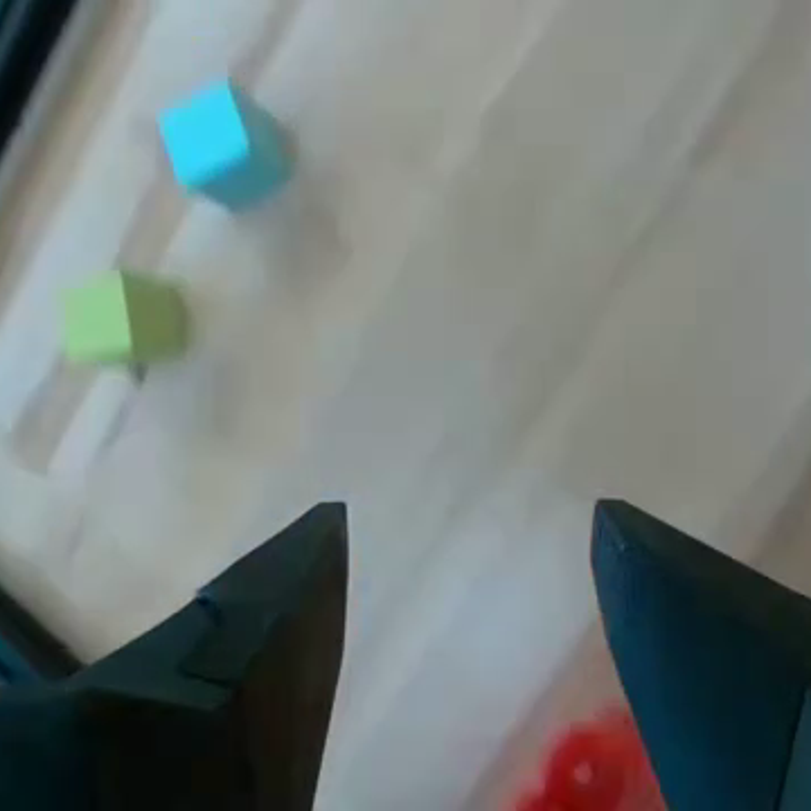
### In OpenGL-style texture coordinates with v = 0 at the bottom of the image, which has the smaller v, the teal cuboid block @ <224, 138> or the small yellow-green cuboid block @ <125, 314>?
the small yellow-green cuboid block

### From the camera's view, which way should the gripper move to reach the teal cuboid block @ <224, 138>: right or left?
left

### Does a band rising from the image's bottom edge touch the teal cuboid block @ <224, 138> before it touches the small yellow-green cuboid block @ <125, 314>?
no

